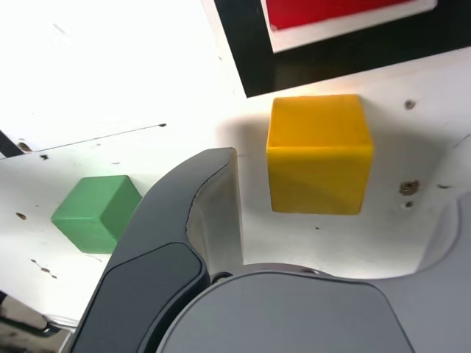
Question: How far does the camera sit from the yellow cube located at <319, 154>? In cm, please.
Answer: 10.8 centimeters

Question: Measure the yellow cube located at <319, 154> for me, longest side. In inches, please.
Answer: 2.1 inches

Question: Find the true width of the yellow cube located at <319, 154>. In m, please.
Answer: 0.039 meters

